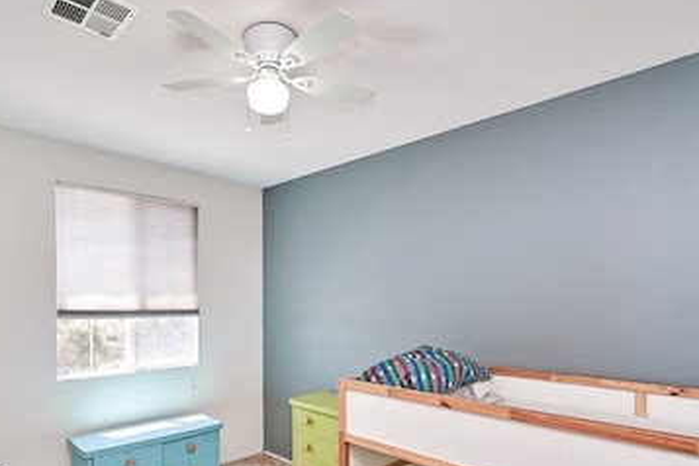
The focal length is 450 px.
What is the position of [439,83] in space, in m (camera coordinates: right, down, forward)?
(0.42, -0.72, 2.51)

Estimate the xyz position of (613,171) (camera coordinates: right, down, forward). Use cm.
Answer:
(131, -27, 257)

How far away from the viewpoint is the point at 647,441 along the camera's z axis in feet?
4.76

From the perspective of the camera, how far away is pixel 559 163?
9.00 feet

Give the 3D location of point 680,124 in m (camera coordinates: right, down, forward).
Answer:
(1.49, -0.46, 2.42)

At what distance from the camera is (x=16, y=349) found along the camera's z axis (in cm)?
255

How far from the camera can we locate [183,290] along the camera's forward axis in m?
3.53

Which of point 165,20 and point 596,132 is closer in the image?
point 165,20

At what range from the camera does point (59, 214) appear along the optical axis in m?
2.88

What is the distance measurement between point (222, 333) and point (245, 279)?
57 centimetres

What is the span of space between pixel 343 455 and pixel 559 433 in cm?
101

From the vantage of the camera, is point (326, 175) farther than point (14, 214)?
Yes

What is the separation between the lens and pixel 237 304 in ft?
13.0

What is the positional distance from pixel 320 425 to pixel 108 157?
2490 mm

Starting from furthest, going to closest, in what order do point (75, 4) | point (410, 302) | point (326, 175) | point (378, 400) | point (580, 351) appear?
point (326, 175), point (410, 302), point (580, 351), point (378, 400), point (75, 4)

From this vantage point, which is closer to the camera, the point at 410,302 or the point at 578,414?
the point at 578,414

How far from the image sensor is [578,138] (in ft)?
8.84

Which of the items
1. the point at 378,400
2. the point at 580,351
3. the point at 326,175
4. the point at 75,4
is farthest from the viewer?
the point at 326,175

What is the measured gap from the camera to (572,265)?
263 centimetres

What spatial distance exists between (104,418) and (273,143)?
91.1 inches

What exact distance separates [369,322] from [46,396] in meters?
2.34

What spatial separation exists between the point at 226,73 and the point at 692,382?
2625mm

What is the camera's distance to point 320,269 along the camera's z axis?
3.80m
